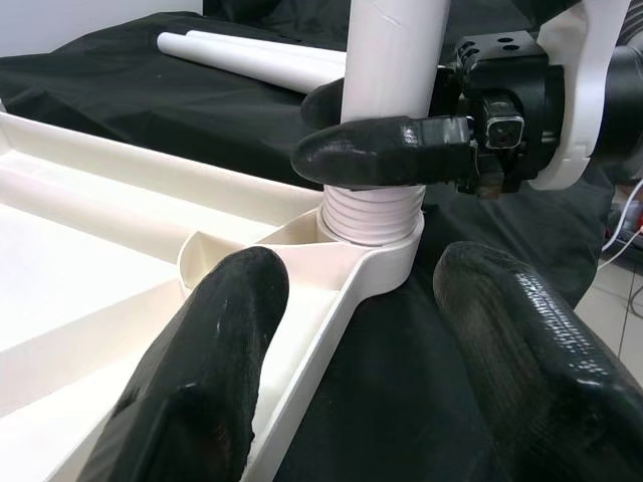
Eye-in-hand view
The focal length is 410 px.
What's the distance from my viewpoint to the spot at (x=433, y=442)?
17.7 centimetres
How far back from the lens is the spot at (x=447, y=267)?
9.3 centimetres
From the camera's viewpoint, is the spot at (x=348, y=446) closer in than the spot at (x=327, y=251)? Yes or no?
Yes
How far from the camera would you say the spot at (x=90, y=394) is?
17.5 centimetres
